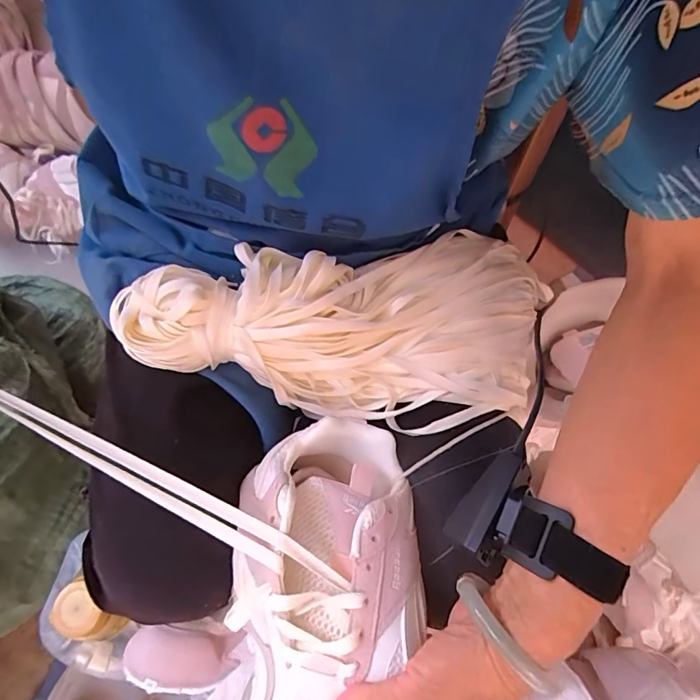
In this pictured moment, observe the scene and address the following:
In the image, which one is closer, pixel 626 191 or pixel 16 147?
pixel 626 191

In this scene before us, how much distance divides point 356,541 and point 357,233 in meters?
0.204

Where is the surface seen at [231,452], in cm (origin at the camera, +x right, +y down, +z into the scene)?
(-8.8, 7.6, 34.3)

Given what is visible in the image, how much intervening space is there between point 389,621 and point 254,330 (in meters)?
0.200

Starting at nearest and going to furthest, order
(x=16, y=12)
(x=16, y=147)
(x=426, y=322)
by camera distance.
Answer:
(x=426, y=322) → (x=16, y=147) → (x=16, y=12)

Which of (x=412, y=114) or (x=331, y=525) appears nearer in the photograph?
(x=412, y=114)

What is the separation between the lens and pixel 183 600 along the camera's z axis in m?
0.296

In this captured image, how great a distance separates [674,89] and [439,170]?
0.401ft

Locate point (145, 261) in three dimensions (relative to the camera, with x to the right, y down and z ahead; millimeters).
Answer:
(-174, -75, 392)

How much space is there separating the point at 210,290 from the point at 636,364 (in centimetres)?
25.7

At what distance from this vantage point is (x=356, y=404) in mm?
374

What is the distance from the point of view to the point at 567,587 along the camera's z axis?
225mm

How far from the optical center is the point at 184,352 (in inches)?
12.54

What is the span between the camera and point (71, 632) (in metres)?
0.352

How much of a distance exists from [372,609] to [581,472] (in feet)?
0.459

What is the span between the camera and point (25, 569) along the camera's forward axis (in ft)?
1.600

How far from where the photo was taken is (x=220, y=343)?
32.3 cm

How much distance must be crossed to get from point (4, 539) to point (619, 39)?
65.9 centimetres

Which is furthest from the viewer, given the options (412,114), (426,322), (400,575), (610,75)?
(426,322)

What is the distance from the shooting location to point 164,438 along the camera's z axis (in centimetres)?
31.8

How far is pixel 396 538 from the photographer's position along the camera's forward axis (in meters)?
0.298

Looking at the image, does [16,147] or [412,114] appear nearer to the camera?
[412,114]

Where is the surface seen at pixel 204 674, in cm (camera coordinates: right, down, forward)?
(-10.1, 22.5, 32.0)
